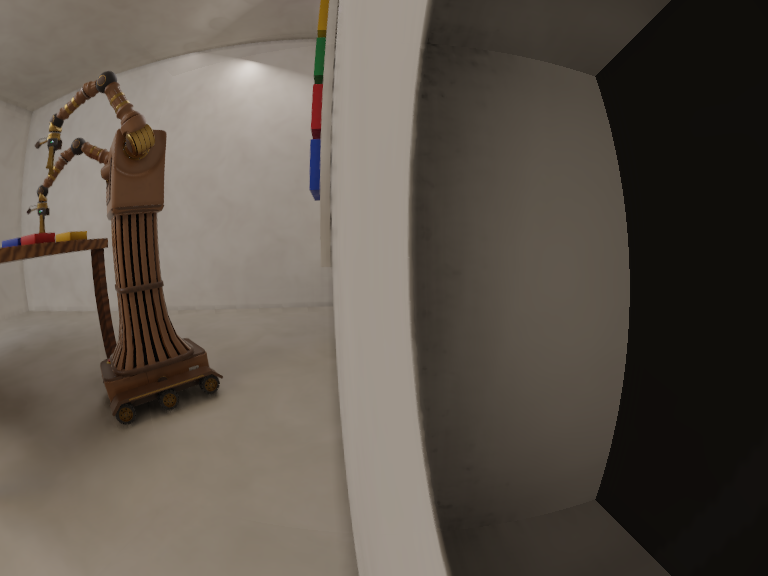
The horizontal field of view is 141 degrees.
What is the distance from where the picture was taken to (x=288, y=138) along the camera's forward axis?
2730mm

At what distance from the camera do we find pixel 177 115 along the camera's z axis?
2453 millimetres

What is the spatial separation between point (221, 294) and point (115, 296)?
1431mm

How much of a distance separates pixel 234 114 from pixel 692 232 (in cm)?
346.1

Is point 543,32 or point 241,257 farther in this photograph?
point 241,257

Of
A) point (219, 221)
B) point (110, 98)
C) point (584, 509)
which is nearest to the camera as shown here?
point (584, 509)

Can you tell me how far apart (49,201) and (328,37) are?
13.383ft

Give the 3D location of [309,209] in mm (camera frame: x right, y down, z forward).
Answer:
(-717, -756, 2891)

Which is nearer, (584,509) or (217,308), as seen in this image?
(584,509)

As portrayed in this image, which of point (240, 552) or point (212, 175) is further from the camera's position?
point (212, 175)

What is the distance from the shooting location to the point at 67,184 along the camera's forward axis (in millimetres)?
2262

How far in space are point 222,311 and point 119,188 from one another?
213.5 centimetres

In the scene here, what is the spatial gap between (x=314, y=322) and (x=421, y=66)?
2438 millimetres

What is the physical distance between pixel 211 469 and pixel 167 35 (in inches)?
145.14

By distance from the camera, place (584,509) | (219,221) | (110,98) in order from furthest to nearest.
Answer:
1. (219,221)
2. (110,98)
3. (584,509)

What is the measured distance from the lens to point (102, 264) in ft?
4.00

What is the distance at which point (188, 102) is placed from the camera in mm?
2449

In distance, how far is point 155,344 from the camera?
1.07 metres

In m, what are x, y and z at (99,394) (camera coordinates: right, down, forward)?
(-1.446, 0.541, 1.056)

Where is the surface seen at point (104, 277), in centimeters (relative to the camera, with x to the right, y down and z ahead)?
(-154.1, -5.8, 123.9)

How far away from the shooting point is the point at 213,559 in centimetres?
46.1

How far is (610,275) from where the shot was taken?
0.06m

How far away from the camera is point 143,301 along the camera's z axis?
104.6 centimetres
